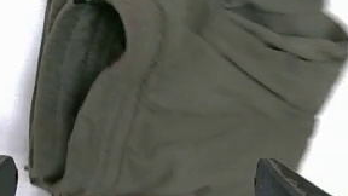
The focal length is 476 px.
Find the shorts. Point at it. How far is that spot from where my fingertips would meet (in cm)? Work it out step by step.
Where the fingertips would meet: at (133, 168), depth ≈ 14.9 cm
Shorts: at (184, 80), depth ≈ 39.4 cm
Ahead = object depth - fingertip depth = 39.4 - 14.9 = 24.5 cm
Right of the fingertips ≈ 3.3 cm
Down from the fingertips ≈ -4.5 cm
Total distance = √(ahead² + right² + down²) = √(24.5² + 3.3² + (-4.5)²) = 25.1 cm
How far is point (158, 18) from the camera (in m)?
0.351
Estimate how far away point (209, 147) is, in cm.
41.9
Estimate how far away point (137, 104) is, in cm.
38.4
